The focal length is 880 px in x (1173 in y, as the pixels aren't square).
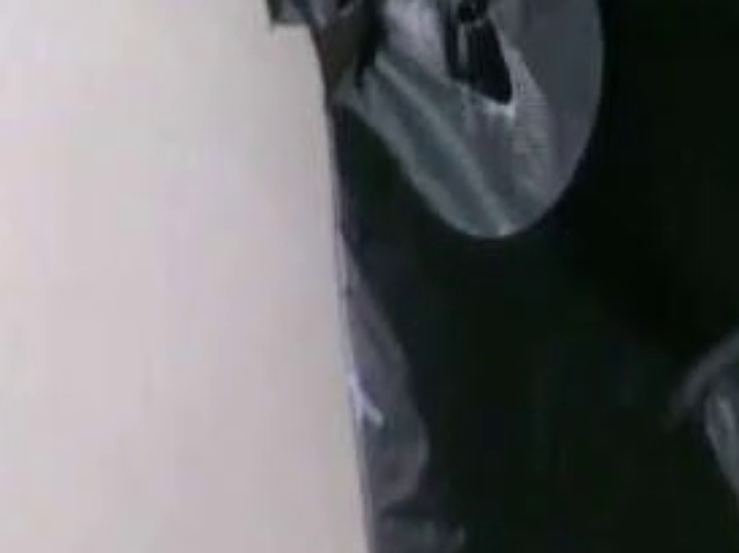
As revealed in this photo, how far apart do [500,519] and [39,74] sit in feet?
0.657

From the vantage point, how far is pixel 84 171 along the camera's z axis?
32.8 centimetres

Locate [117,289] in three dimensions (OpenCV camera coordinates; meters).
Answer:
(-0.104, 0.004, 0.348)

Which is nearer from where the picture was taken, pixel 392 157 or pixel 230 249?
pixel 392 157

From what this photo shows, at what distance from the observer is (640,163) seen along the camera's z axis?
0.729 ft

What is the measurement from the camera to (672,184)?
0.733ft

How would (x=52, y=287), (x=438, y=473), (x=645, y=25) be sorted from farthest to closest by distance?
(x=52, y=287)
(x=438, y=473)
(x=645, y=25)

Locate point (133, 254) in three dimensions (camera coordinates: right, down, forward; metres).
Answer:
(-0.094, -0.006, 0.339)

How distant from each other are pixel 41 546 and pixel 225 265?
0.193 m

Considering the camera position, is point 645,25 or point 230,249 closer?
point 645,25

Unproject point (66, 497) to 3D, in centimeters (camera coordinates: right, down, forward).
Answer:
(-15.1, 8.2, 41.6)

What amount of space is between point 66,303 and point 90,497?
8.9 cm

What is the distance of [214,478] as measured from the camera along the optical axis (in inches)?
14.99

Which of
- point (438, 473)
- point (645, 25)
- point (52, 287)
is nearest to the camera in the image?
point (645, 25)

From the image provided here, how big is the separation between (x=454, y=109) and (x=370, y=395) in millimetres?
81

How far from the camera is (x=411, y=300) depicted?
256mm

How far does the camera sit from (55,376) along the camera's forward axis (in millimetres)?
381

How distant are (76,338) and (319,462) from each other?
0.113 meters

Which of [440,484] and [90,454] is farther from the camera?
[90,454]

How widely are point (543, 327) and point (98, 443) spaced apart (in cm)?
22.9

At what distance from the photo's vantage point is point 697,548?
10.30 inches

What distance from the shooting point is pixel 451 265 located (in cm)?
24.9

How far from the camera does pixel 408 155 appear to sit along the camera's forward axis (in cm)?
22.6
